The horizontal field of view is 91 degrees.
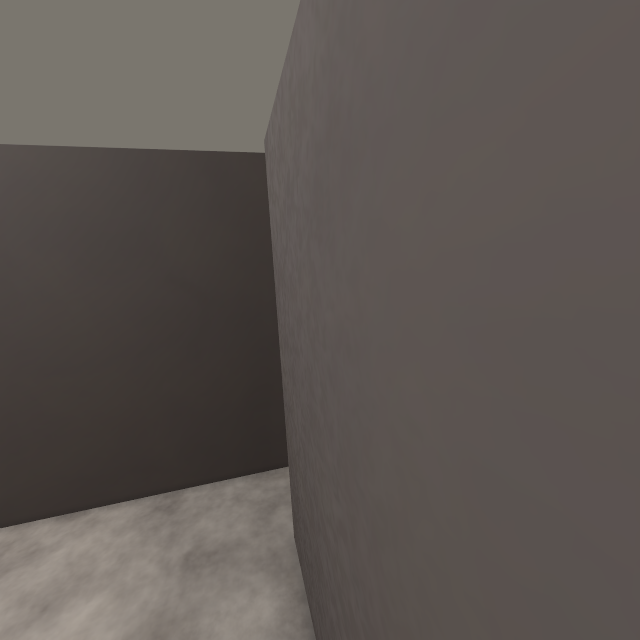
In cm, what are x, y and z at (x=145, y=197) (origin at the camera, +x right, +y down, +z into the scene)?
(-77.8, -54.6, 139.4)

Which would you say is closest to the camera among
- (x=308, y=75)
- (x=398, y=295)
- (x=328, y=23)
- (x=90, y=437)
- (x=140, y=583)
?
(x=398, y=295)

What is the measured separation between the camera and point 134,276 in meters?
1.44

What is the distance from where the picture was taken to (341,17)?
332 mm

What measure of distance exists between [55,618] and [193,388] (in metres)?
0.91

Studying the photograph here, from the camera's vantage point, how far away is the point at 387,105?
25.9 centimetres

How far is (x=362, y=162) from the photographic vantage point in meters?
0.32

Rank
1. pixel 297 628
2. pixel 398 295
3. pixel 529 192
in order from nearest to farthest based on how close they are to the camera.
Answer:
pixel 529 192 < pixel 398 295 < pixel 297 628

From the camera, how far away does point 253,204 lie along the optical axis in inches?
59.71

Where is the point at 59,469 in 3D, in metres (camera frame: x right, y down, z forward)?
(-1.265, 0.726, 1.518)

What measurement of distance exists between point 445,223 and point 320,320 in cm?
35.8

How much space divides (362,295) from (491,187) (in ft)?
0.64

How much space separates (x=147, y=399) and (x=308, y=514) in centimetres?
107.2

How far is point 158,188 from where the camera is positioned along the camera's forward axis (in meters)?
1.40

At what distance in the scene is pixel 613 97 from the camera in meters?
0.11

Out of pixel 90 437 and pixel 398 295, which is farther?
pixel 90 437

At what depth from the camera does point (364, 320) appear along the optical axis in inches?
13.87

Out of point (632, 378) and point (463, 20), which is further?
point (463, 20)

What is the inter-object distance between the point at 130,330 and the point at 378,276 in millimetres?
1518

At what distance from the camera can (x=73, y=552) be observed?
1.36 meters

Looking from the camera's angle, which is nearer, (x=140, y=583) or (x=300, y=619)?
(x=300, y=619)

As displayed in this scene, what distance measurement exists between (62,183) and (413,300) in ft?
5.44

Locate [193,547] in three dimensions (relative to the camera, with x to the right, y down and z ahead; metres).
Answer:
(-0.548, 0.986, 1.355)
